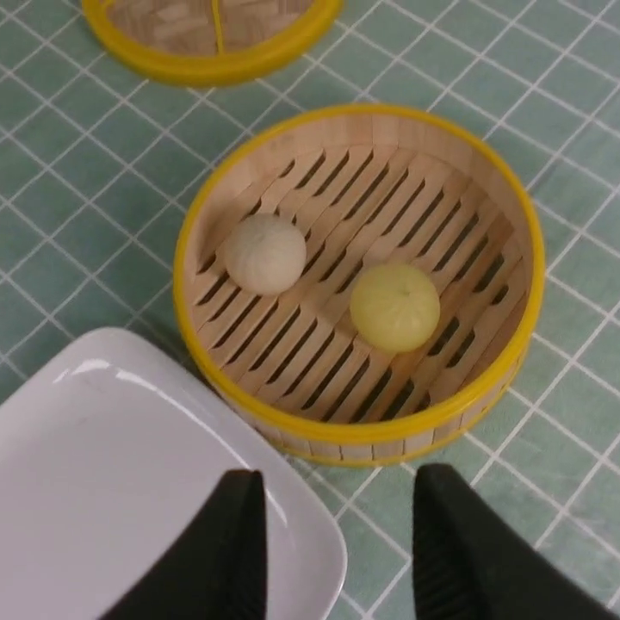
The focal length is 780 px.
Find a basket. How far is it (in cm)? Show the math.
Position in the image: (393, 188)
Opposite edges: (239, 414), (484, 143)
Apparent size = √((484 - 239)² + (414 - 143)²) = 365 px
True size ≈ 23.1 cm
Distance = focal length · true size / apparent size = 780 · 23.1 / 365 = 49.4 cm
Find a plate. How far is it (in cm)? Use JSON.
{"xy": [30, 530], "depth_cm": 48.3}
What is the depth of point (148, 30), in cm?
62.8
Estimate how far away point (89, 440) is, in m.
0.502
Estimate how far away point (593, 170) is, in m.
0.560
